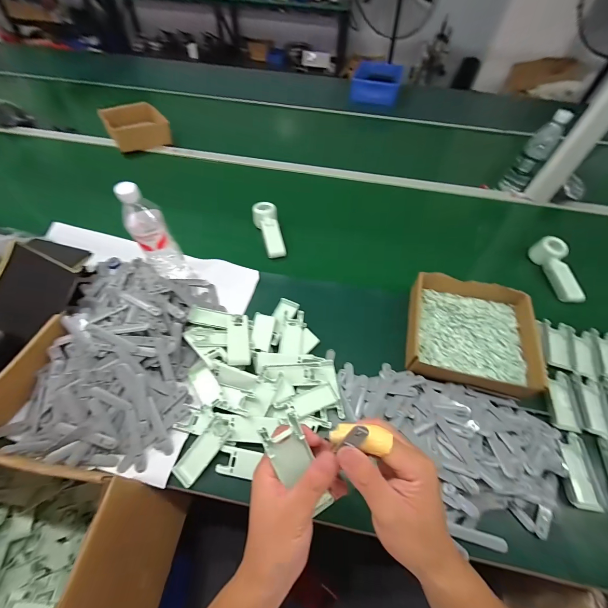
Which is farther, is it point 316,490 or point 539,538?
point 539,538

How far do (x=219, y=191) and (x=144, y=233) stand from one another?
0.832 metres

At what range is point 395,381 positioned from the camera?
504 millimetres

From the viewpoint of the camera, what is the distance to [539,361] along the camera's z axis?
0.502 m

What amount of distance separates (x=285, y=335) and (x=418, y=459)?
34.6 centimetres

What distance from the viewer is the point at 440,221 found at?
1.142m

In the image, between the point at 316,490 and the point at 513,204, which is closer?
the point at 316,490

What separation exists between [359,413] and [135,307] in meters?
0.436

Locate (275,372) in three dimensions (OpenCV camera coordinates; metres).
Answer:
(-0.049, 0.118, 0.498)

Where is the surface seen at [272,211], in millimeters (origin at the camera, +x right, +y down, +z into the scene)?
(-84, -244, 760)

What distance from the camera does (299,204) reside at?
1.383 m

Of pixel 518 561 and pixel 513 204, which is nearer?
pixel 518 561

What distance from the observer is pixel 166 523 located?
47.9 cm

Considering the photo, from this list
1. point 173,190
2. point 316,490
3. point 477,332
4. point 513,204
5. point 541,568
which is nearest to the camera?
point 316,490

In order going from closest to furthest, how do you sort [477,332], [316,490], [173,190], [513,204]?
[316,490]
[477,332]
[513,204]
[173,190]

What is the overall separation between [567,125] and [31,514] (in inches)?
64.00

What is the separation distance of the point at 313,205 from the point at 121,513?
1.299 meters

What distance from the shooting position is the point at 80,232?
0.780m

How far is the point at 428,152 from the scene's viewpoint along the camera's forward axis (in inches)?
63.82

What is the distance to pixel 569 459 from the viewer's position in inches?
18.59

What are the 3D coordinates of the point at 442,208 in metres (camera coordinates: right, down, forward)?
(0.539, -0.371, 1.125)

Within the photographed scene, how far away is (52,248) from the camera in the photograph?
0.683m

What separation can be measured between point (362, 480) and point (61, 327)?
0.552m
